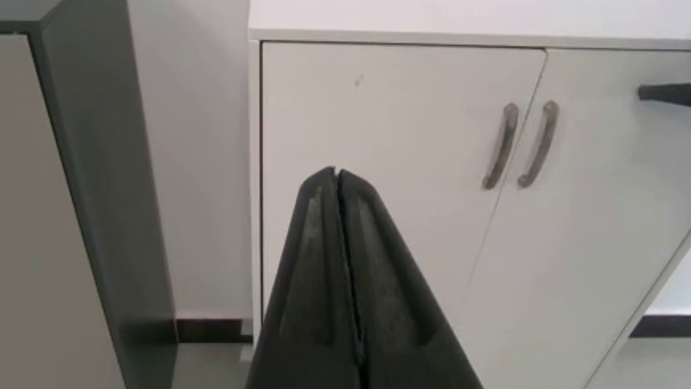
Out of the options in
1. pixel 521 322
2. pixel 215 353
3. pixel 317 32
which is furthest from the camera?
pixel 215 353

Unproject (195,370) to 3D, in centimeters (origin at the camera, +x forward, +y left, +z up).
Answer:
(101.1, 30.3, -35.4)

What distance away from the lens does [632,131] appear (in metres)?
0.569

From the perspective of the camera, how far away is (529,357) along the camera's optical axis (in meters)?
0.791

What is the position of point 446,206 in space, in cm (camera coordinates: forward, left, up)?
(57.7, -10.7, -1.3)

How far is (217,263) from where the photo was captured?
960 mm

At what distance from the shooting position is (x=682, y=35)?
0.524 metres

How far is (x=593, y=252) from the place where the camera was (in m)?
0.670

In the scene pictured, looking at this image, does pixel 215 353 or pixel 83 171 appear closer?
pixel 83 171

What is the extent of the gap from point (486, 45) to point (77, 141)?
1.359 ft

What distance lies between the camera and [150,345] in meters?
0.820

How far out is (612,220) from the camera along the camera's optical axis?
641 mm

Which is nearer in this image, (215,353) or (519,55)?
(519,55)

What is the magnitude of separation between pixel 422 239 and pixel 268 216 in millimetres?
182

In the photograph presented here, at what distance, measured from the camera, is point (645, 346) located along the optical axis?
1174 millimetres

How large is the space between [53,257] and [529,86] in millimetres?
540

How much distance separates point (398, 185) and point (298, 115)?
137mm

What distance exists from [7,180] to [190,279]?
0.503 m

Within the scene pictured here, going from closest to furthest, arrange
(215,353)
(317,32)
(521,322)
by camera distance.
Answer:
(317,32) < (521,322) < (215,353)

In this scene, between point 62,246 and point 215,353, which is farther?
point 215,353

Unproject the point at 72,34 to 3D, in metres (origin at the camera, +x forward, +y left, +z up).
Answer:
(0.504, 0.275, 0.162)

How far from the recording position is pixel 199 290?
0.995 metres

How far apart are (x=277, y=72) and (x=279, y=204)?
14.8cm
